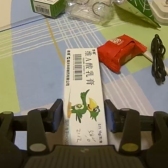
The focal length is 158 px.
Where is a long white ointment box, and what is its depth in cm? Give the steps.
Position in the image: (83, 81)
Edge pixels: (63, 97), (103, 96)
Apparent span = √((103 - 63)² + (97 - 96)²) = 40 px
True span ≈ 3.8 cm
Depth = focal length × true span / apparent span = 158 × 3.8 / 40 = 15.0 cm
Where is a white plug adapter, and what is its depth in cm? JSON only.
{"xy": [167, 12], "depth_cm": 25.6}
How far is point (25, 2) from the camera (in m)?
0.322
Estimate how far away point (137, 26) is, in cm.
26.7
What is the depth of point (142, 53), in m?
0.219
